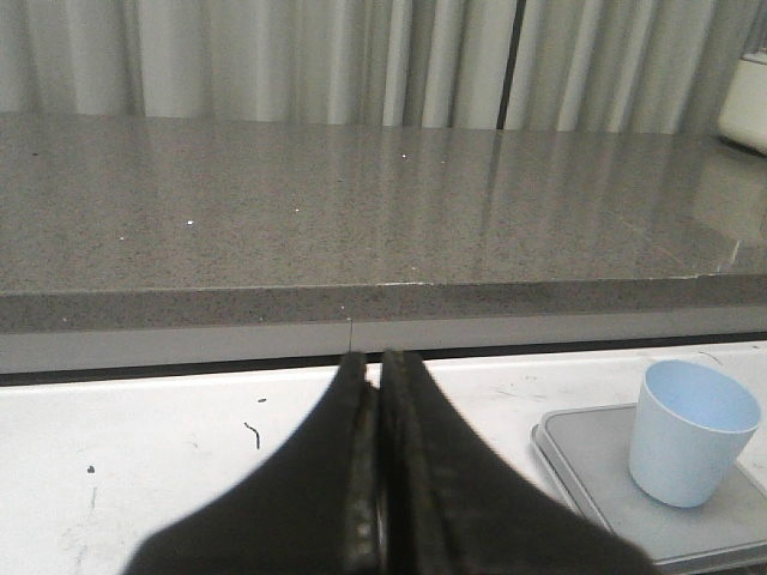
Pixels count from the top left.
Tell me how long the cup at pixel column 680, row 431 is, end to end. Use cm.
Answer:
About 10.0 centimetres
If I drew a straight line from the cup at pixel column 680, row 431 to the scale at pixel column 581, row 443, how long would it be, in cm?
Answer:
About 9.9 centimetres
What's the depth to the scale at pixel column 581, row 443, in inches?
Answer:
About 18.5 inches
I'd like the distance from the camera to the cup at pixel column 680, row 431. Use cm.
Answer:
About 38.3 centimetres
